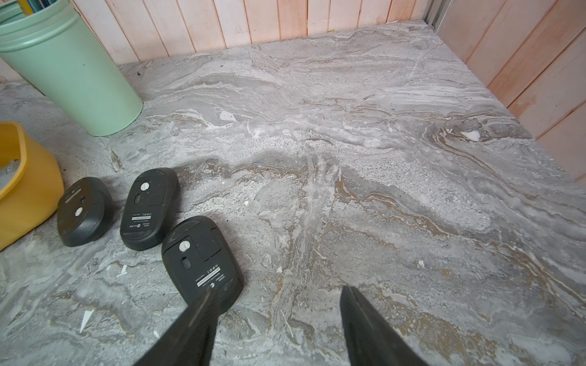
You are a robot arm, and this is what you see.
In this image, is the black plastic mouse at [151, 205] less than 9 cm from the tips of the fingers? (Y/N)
N.
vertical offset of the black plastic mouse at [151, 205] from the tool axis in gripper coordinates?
4.5 cm down.
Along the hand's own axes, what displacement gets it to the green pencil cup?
29.4 cm left, 11.2 cm up, 23.7 cm forward.
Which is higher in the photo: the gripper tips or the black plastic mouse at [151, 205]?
The black plastic mouse at [151, 205].
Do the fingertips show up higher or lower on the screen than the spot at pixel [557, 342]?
Higher.
